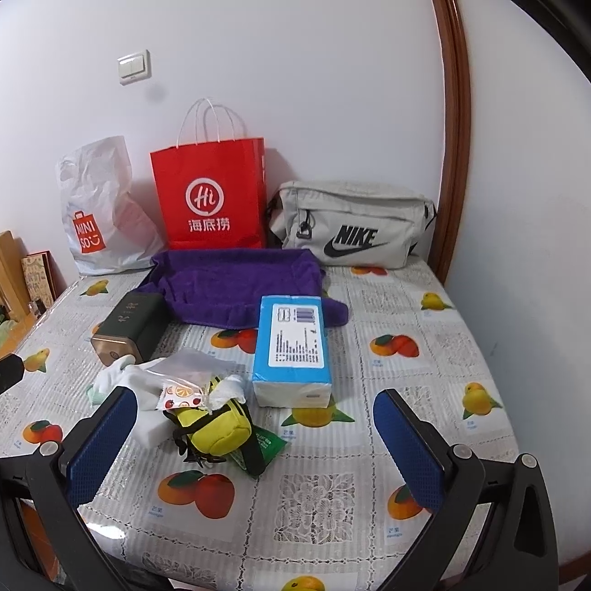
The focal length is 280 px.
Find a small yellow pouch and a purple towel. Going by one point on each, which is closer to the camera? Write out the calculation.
Small yellow pouch: pixel (220, 430), depth ≈ 25.5 cm
Purple towel: pixel (236, 287), depth ≈ 54.2 cm
Depths: 25.5 < 54.2
Closer: small yellow pouch
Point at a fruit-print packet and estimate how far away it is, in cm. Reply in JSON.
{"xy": [181, 393], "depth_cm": 29.8}
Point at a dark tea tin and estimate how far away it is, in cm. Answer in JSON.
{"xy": [129, 332], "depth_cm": 36.3}
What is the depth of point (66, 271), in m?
0.84
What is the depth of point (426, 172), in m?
0.57
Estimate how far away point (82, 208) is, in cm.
49.9
